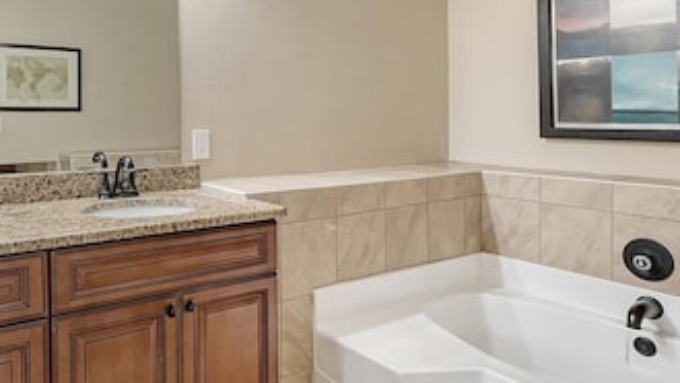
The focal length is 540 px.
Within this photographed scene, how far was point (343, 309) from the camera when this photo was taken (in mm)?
2383

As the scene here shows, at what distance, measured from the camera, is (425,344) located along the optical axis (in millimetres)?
2219

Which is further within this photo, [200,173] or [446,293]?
[446,293]

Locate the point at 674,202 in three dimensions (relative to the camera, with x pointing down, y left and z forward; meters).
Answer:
(0.02, -1.23, 2.44)

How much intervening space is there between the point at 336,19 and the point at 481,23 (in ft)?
3.05

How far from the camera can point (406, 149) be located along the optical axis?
3.16m

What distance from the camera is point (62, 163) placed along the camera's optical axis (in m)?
1.82

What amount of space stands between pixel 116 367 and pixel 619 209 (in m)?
2.10

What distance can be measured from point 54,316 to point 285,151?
55.4 inches

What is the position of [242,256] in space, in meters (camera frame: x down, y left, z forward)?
(0.21, 0.33, 1.75)

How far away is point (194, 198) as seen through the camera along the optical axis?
1.99 metres

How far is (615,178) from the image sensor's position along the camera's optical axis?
2.75 meters

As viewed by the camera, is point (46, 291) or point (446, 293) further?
point (446, 293)

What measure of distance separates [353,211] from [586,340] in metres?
1.06

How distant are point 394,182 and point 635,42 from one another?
123 cm

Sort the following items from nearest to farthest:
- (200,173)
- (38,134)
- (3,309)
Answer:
(3,309)
(38,134)
(200,173)

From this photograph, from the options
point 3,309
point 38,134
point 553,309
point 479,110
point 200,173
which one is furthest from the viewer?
point 479,110

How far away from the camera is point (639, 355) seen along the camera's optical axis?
2438mm

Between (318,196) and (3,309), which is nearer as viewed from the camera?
(3,309)

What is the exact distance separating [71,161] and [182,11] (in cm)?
77

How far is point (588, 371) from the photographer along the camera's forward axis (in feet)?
8.45

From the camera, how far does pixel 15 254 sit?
1.24 m

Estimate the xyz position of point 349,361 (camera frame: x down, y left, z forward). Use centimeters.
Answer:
(63, -1, 217)
